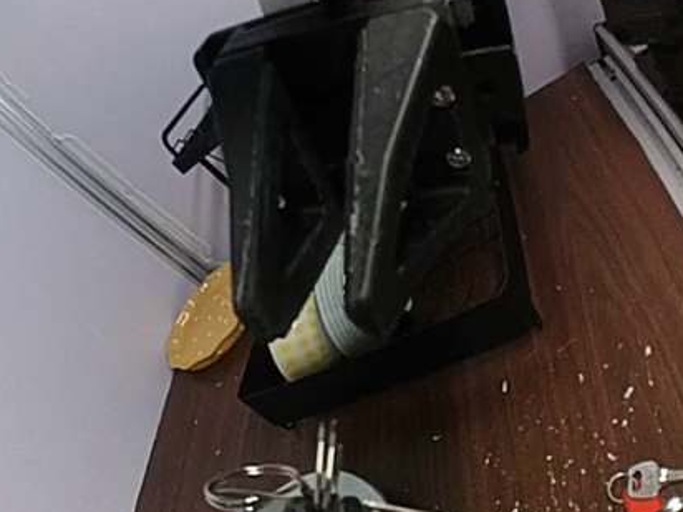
the spot at pixel (168, 484) depth value = 25 in.
range the spot at pixel (556, 144) to the spot at pixel (128, 400) = 25 in.
the spot at pixel (138, 111) z-depth = 30 in.
foreground pick, the spot at pixel (231, 385) vs the spot at pixel (556, 144) = The spot at pixel (556, 144).
the spot at pixel (133, 95)–the spot at pixel (168, 484) distance = 21 in.
Euclidean distance the spot at pixel (231, 385) to the spot at pixel (572, 362) = 17 in.
depth separation the spot at pixel (572, 362) to the spot at pixel (128, 400) = 14 in.
